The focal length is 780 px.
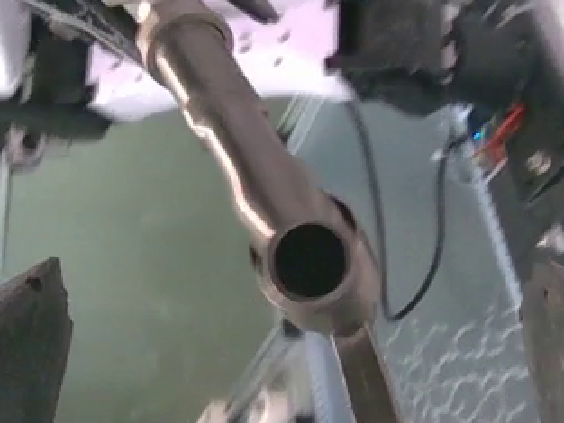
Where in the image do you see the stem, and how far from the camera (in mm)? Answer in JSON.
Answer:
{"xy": [247, 148], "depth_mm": 167}

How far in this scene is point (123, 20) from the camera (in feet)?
0.738

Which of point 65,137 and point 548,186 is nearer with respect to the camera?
point 548,186

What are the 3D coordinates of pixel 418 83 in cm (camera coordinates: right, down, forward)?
(9.1, -8.5, 50.9)

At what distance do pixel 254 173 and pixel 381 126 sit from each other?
63.9 centimetres

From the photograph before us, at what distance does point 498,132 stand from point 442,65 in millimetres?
100

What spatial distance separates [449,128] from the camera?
661 millimetres

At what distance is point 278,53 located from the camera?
20.83 inches

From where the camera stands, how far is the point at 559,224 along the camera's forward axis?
51.6cm

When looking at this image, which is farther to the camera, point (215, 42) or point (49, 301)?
point (215, 42)

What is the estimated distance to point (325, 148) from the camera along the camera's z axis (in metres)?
0.932

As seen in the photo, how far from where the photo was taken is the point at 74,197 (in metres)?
1.601

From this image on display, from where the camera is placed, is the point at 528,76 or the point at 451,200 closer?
the point at 528,76

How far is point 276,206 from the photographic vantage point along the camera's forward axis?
15.4 centimetres

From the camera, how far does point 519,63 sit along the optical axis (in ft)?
1.800

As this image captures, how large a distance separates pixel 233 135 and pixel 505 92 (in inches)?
16.63

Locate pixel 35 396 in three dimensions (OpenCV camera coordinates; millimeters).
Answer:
(-40, 30, 129)

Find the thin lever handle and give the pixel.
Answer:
(379, 418)

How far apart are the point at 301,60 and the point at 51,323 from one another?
16.07 inches
